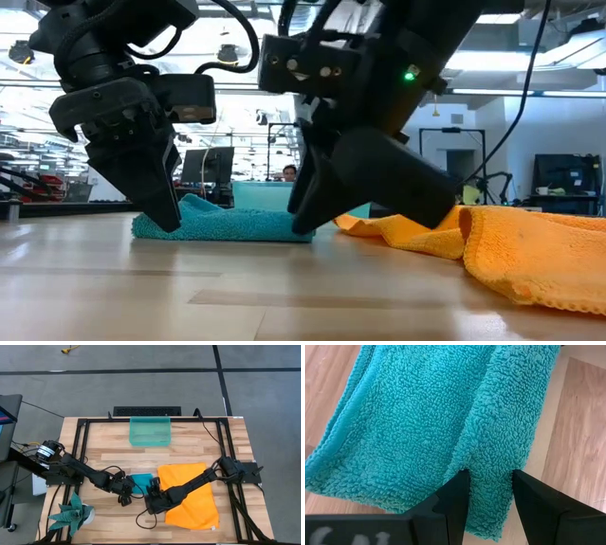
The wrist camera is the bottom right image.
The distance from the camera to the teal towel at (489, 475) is 4.1 inches.
